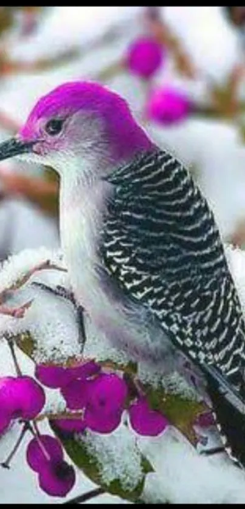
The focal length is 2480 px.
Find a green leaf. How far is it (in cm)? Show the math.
Position in the image: (94, 467)
Endpoints: (49, 423), (140, 494)
Size in pixels = sqrt((140 - 49)^2 + (494 - 423)^2) = 115 px
Real size: about 4.2 cm
Distance = focal length * real size / size in pixels = 2480 * 4.2 / 115 = 90.6 cm
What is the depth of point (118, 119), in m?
0.912
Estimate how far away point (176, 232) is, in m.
0.907
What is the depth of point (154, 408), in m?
0.878
